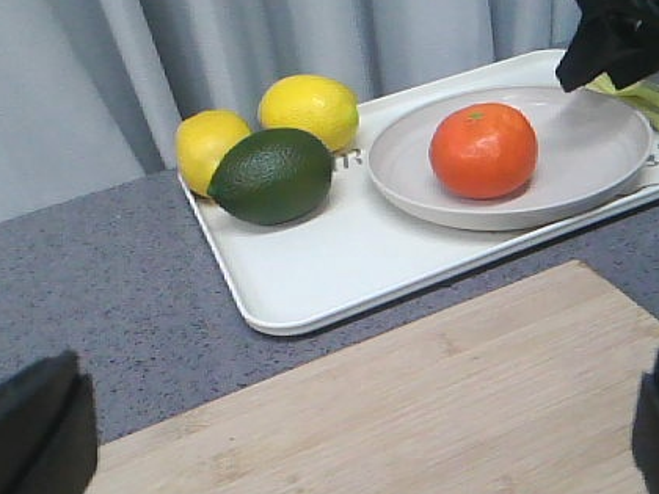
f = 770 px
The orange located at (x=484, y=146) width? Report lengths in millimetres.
Approximately 70 millimetres.
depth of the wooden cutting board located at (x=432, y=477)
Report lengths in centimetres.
Approximately 32.9 centimetres.
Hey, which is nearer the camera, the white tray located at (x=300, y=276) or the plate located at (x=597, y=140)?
The white tray.
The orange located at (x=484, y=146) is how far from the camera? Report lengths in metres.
Approximately 0.491 metres.
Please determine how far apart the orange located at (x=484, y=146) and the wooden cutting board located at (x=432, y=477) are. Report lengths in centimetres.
Approximately 23.1 centimetres.
